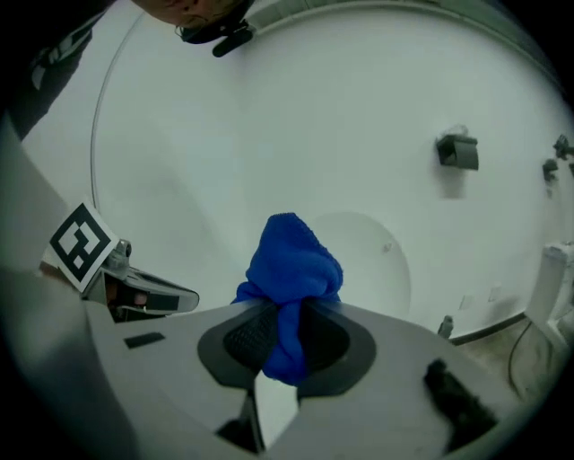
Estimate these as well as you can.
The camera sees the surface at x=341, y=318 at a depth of six centimetres.
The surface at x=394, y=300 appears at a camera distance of twenty-six centimetres.
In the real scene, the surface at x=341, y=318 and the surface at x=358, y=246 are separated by thirty-one centimetres, point to point.
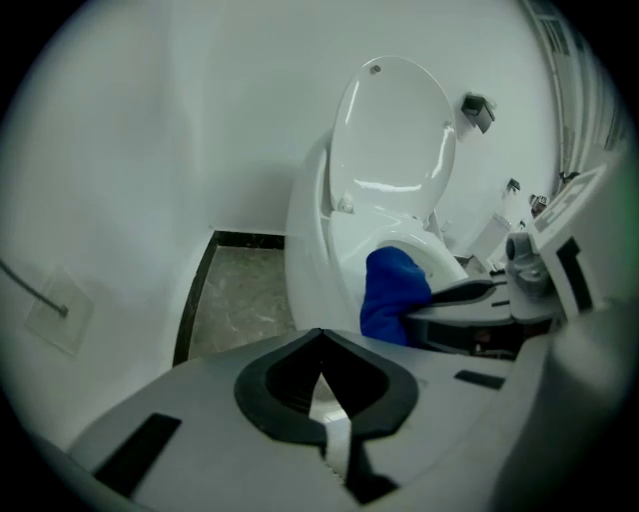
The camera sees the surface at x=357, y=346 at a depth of eight centimetres.
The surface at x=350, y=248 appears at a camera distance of twenty-three centimetres.
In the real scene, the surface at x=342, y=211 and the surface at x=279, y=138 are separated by forty-two centimetres, point to point.
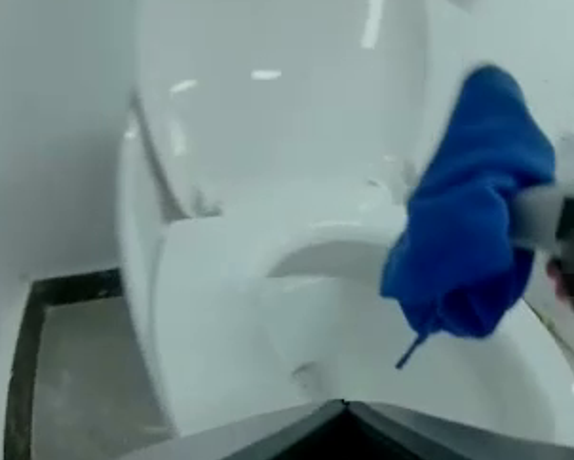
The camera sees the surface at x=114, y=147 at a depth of fifty-eight centimetres.
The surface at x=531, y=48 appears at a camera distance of seventy-five centimetres.
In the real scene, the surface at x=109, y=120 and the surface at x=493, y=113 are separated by sixty-five centimetres, point to point.
